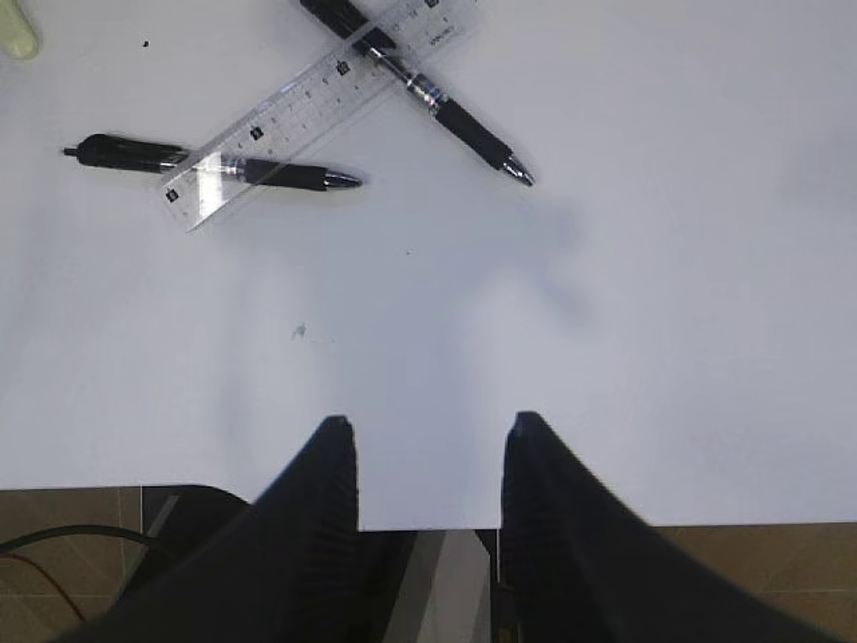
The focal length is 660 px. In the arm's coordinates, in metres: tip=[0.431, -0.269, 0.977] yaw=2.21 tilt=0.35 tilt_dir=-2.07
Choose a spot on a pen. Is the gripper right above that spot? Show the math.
Pen: pixel (102, 150)
Where the gripper would land: (476, 306)
Error right in the image ≈ -0.180 m
Error up in the image ≈ 0.074 m
Image right, in the arm's axes = (cos(yaw), sin(yaw)) = (cos(2.21), sin(2.21)) = (-0.597, 0.803)
Image up, in the arm's axes = (-sin(yaw), cos(yaw)) = (-0.803, -0.597)
Move = error right × image right + error up × image up = -0.180 × (-0.597, 0.803) + 0.074 × (-0.803, -0.597) = (0.048, -0.189) m
New position = tip + move = (0.431, -0.269) + (0.048, -0.189) = (0.479, -0.458) m
Distance to move = √(0.048² + (-0.189)²) = 0.195 m
Lined up (within 0.02 m)? 0.195 ≥ 0.02, so no
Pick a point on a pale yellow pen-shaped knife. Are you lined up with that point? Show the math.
Pale yellow pen-shaped knife: pixel (19, 40)
Where the gripper would land: (476, 306)
Error right in the image ≈ -0.226 m
Error up in the image ≈ 0.128 m
Image right, in the arm's axes = (cos(yaw), sin(yaw)) = (cos(2.21), sin(2.21)) = (-0.597, 0.803)
Image up, in the arm's axes = (-sin(yaw), cos(yaw)) = (-0.803, -0.597)
Move = error right × image right + error up × image up = -0.226 × (-0.597, 0.803) + 0.128 × (-0.803, -0.597) = (0.032, -0.258) m
New position = tip + move = (0.431, -0.269) + (0.032, -0.258) = (0.463, -0.527) m
Distance to move = √(0.032² + (-0.258)²) = 0.260 m
Lined up (within 0.02 m)? 0.260 ≥ 0.02, so no
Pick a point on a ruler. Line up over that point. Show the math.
Ruler: pixel (289, 121)
Where the gripper would land: (476, 306)
Error right in the image ≈ -0.087 m
Error up in the image ≈ 0.086 m
Image right, in the arm's axes = (cos(yaw), sin(yaw)) = (cos(2.21), sin(2.21)) = (-0.597, 0.803)
Image up, in the arm's axes = (-sin(yaw), cos(yaw)) = (-0.803, -0.597)
Move = error right × image right + error up × image up = -0.087 × (-0.597, 0.803) + 0.086 × (-0.803, -0.597) = (-0.017, -0.121) m
New position = tip + move = (0.431, -0.269) + (-0.017, -0.121) = (0.414, -0.390) m
Distance to move = √((-0.017)² + (-0.121)²) = 0.122 m
Lined up to begin with (within 0.02 m)? 0.122 ≥ 0.02, so no
